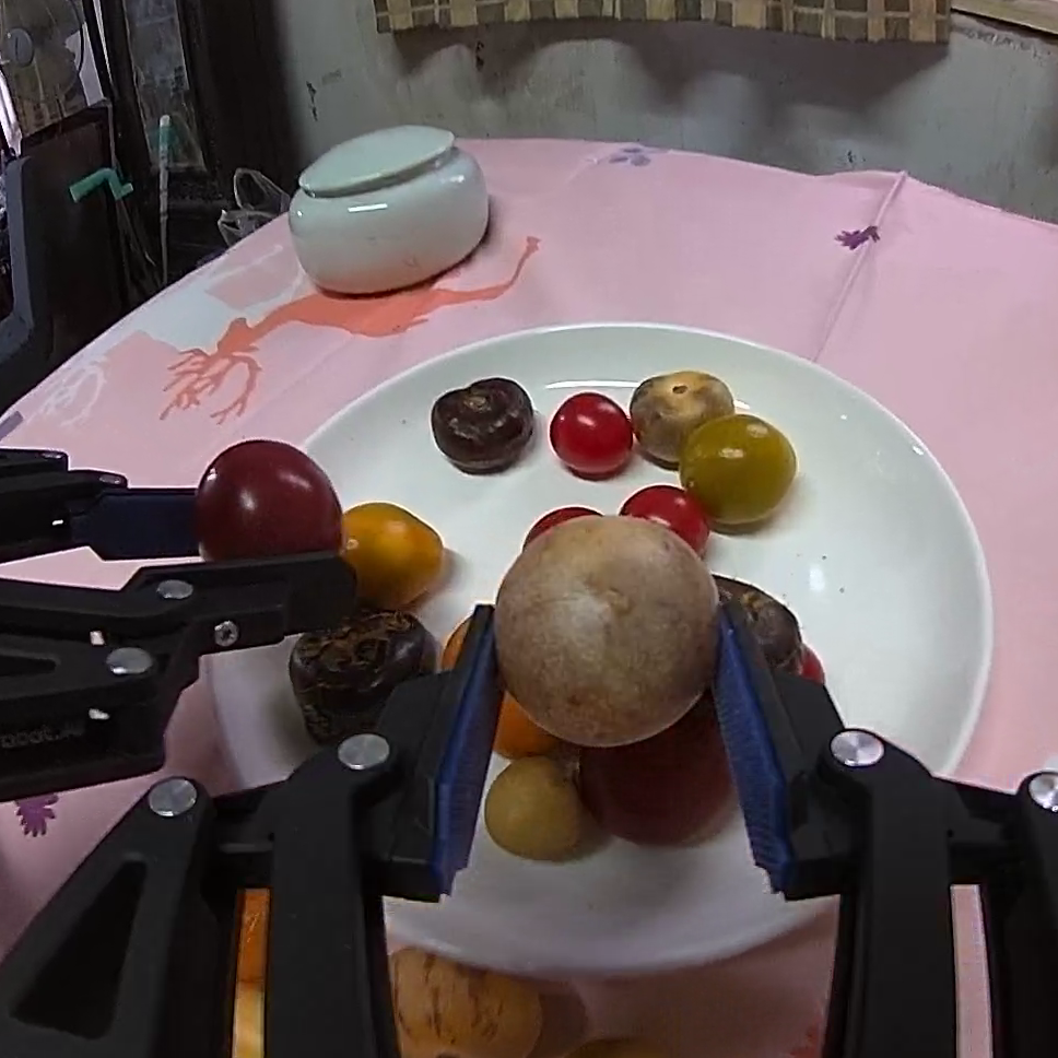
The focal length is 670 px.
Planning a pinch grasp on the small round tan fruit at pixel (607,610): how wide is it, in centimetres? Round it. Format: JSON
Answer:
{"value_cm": 4}
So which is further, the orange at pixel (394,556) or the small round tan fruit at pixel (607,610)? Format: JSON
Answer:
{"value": "orange"}
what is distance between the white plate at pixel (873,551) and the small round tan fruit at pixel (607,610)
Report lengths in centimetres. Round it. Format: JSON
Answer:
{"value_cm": 16}
